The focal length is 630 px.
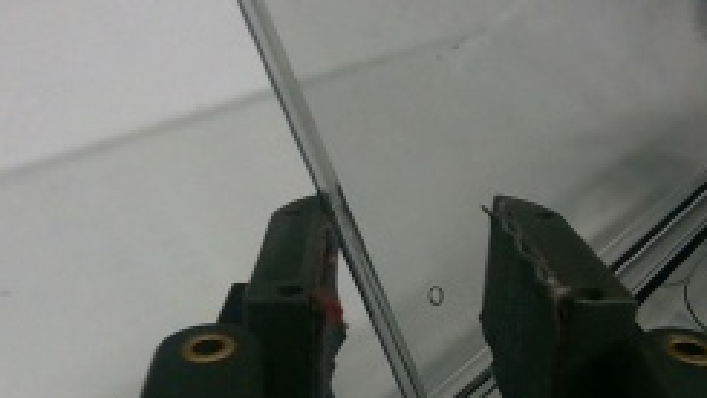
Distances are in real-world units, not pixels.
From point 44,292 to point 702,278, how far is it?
19.4cm

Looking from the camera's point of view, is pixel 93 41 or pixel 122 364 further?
pixel 93 41

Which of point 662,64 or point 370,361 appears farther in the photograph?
point 662,64

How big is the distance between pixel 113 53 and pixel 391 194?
0.192 m

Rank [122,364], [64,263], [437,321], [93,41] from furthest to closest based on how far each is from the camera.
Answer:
1. [93,41]
2. [64,263]
3. [122,364]
4. [437,321]

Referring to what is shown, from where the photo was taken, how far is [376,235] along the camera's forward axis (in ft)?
0.322

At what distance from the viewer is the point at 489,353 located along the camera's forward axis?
0.336 feet

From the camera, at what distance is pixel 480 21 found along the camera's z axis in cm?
12.8

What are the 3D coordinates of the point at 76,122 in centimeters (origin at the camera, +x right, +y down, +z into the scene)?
(-9.5, -2.6, 21.6)

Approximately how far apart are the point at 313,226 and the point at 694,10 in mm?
166

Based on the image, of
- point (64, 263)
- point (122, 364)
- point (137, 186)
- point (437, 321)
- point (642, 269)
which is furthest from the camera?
point (137, 186)

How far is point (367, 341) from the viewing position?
6.48 inches

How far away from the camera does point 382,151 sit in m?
0.102

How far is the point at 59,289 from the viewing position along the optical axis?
0.531 feet

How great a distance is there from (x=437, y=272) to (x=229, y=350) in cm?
4.5

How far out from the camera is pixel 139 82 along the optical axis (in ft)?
0.792

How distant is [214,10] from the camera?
11.69 inches

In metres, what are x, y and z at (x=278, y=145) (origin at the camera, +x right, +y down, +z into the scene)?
(-0.027, -0.019, 0.225)

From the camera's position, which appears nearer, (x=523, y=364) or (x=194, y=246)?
(x=523, y=364)

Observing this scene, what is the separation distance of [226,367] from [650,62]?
6.25 inches

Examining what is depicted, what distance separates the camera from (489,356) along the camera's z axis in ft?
0.335

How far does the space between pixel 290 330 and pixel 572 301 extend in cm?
3.2

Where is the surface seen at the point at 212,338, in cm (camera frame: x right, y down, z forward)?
(-1.6, 1.6, 7.0)
